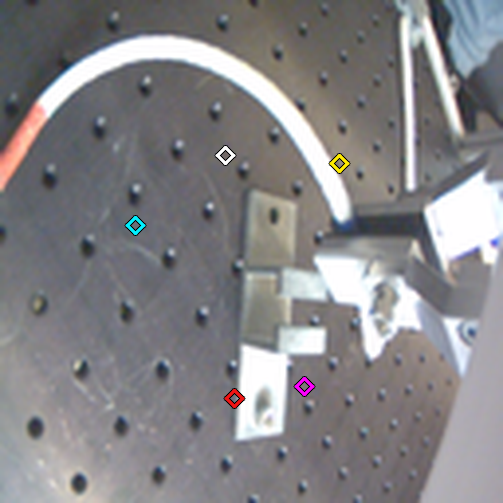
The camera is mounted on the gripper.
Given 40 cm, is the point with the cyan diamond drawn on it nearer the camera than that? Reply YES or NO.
YES
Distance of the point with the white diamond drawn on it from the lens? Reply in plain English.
The depth at the point with the white diamond drawn on it is 19.0 cm.
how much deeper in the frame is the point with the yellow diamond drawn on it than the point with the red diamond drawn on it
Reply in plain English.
Along the viewing axis, the point with the yellow diamond drawn on it lies beyond the point with the red diamond drawn on it by 4.9 cm.
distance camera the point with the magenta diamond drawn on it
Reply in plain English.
In camera coordinates, the point with the magenta diamond drawn on it has a depth of 21.7 cm.
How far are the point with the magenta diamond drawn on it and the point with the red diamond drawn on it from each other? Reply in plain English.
The segment joining the point with the magenta diamond drawn on it and the point with the red diamond drawn on it has a length of 4.7 cm.
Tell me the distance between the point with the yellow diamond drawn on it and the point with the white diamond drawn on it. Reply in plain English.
The actual distance between the point with the yellow diamond drawn on it and the point with the white diamond drawn on it is close to 8.1 cm.
